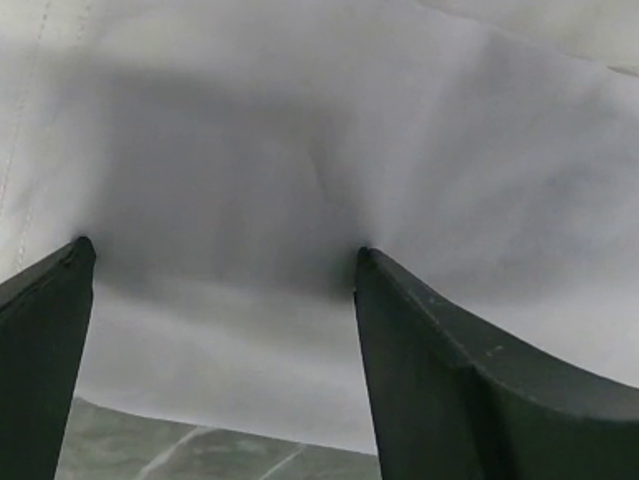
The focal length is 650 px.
[INFO] lens-to-point (413, 108) distance: 5.2 in
[INFO] estimated depth of point (403, 209): 5.7 in
[INFO] point (206, 479) distance from lens: 8.0 in
[INFO] camera depth of point (273, 467): 7.9 in
[INFO] Distance (point (403, 209), point (206, 479)): 4.4 in
[INFO] distance point (413, 108) to point (273, 467): 4.8 in
[INFO] point (383, 229) camera distance: 5.8 in
